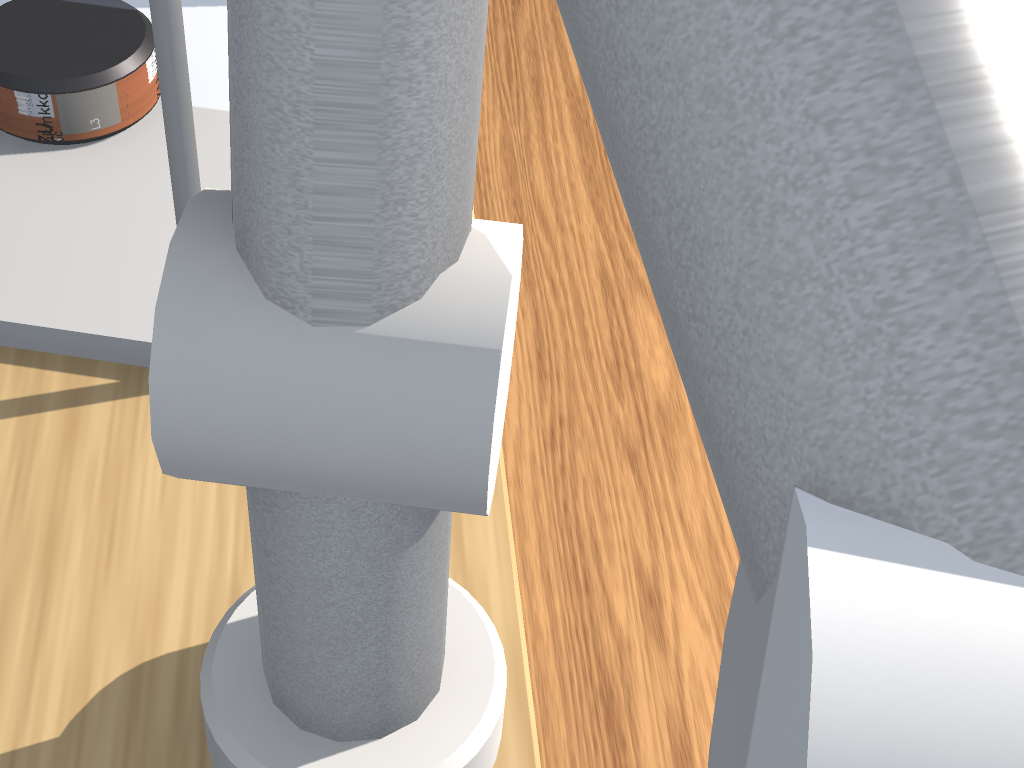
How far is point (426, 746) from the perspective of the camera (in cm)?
44.8

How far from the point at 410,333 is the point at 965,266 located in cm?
19.4

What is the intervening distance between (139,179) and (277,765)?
0.321m

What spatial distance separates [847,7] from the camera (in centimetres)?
16.1

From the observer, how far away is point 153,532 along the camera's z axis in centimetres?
54.4

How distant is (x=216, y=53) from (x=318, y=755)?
41.8cm

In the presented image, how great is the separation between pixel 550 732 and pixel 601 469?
311mm

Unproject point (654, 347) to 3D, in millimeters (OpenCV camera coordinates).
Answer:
(156, -40, 1627)

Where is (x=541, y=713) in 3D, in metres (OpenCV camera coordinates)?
(0.025, 0.285, 1.286)

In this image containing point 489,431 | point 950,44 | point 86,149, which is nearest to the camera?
point 950,44

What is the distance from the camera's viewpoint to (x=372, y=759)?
444mm

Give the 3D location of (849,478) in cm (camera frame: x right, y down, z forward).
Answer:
(3.6, 1.0, 15.7)

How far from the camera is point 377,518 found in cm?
37.6

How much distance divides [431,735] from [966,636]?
326 mm

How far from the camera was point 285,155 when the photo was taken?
317mm

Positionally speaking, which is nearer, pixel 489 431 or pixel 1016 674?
pixel 1016 674

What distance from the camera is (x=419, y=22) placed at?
0.302 meters

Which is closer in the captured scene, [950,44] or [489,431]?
[950,44]

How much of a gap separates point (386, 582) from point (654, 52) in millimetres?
247

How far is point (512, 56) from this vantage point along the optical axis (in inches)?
79.65

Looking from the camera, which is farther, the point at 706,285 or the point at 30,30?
the point at 30,30

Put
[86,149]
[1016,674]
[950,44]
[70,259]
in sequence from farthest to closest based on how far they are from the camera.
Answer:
1. [86,149]
2. [70,259]
3. [950,44]
4. [1016,674]

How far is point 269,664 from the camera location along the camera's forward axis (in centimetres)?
44.1
